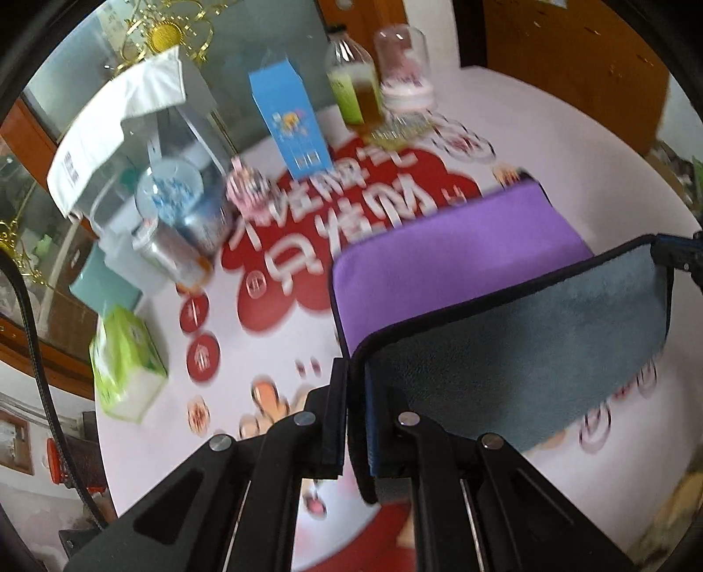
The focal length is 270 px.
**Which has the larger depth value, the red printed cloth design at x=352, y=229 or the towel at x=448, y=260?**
red printed cloth design

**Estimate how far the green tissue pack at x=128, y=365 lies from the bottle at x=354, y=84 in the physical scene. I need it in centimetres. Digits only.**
48.1

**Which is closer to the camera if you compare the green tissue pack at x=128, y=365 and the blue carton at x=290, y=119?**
green tissue pack

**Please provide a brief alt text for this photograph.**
Grippers handling a purple and grey cloth

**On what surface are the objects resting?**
The objects are resting on a table with a white covering printed with red designs and cartoon figures.

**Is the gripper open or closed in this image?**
Closed on the cloth

